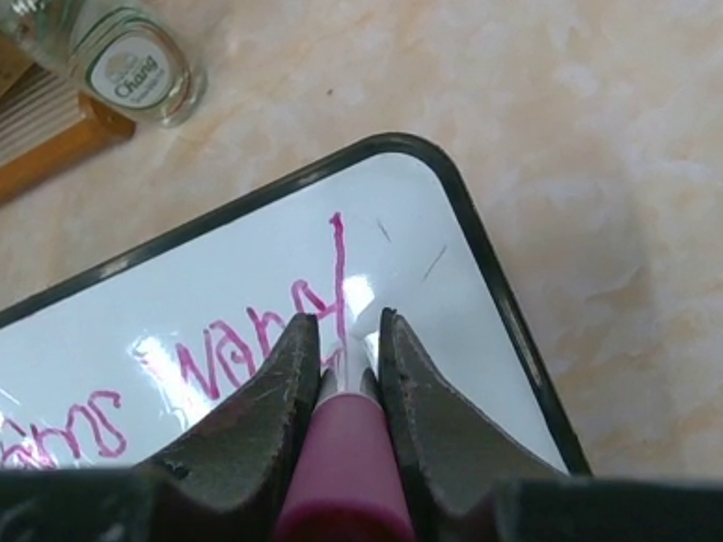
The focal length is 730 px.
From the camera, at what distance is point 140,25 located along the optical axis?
42.3 centimetres

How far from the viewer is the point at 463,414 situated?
0.312ft

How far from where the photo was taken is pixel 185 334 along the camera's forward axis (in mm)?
235

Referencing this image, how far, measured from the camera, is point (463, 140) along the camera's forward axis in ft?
1.178

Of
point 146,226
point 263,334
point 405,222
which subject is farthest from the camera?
point 146,226

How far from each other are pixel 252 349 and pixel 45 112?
0.403m

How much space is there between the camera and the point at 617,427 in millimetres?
282

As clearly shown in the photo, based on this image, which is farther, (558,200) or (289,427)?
(558,200)

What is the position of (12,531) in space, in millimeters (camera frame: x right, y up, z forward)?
(-16, -12, 35)

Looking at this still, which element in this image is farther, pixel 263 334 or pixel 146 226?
pixel 146 226

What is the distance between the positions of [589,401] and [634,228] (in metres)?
0.074

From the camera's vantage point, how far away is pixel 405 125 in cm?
38.1

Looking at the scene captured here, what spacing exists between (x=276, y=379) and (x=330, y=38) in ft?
1.167

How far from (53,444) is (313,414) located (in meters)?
0.190

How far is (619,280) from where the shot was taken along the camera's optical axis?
0.978 ft

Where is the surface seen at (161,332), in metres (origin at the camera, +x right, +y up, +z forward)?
(-0.064, -0.020, 0.237)

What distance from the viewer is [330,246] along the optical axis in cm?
21.4

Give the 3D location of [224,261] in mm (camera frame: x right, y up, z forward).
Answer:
(-42, 3, 225)

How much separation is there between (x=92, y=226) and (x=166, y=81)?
0.118 m

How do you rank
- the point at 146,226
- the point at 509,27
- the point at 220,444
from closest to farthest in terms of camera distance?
the point at 220,444
the point at 509,27
the point at 146,226

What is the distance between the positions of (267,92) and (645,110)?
0.748ft

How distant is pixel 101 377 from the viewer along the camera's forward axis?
249mm

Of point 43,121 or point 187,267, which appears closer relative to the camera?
point 187,267
